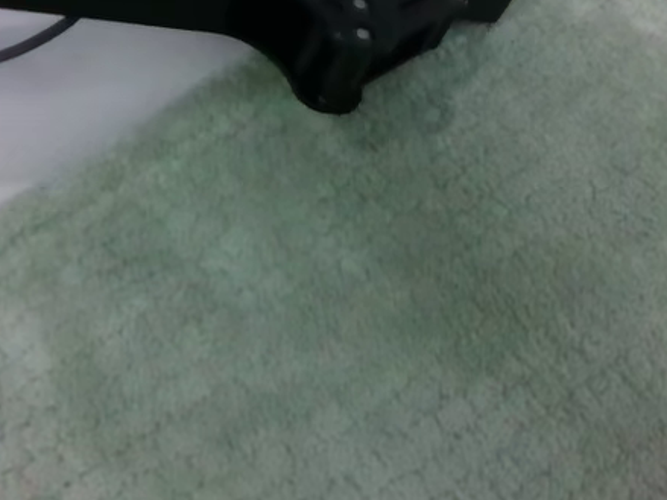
Input: Which one's further back, the point at x=328, y=461 or the point at x=362, y=169?
Output: the point at x=362, y=169
Input: What is the direct line distance between the towel at x=430, y=348 and the point at x=268, y=233?
Output: 5.3 centimeters
Input: Tell me the distance from the viewpoint to the towel at x=430, y=348.
Output: 22.8 centimeters
Input: what is distance of the point at x=259, y=494 to the camera
Output: 21.5 centimeters
Input: Camera distance of the point at x=94, y=259?
Output: 24.4 centimeters
